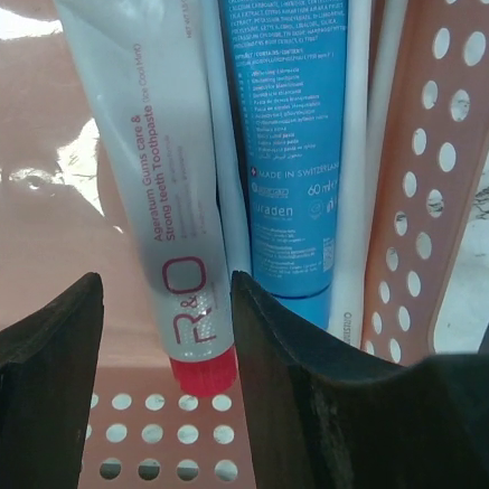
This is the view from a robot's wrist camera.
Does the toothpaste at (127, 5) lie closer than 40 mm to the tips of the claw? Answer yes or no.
no
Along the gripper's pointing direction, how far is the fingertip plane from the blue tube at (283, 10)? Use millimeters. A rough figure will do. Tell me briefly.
Something like 48 mm.
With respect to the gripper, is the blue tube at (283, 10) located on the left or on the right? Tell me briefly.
Should be right.
